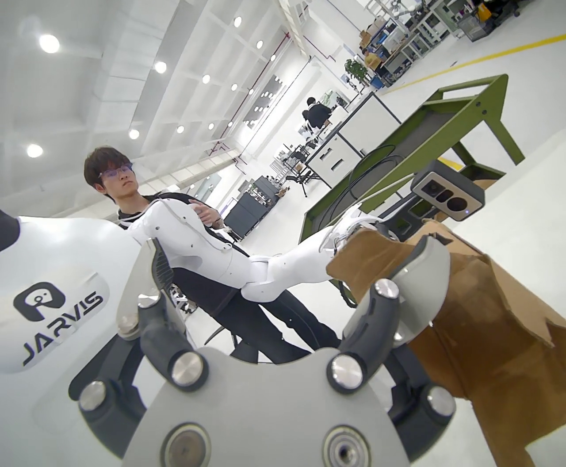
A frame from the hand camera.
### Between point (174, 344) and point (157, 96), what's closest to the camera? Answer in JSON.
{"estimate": "point (174, 344)"}

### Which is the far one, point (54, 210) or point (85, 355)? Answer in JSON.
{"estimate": "point (54, 210)"}

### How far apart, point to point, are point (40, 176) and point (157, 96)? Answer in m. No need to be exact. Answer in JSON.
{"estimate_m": 2.9}

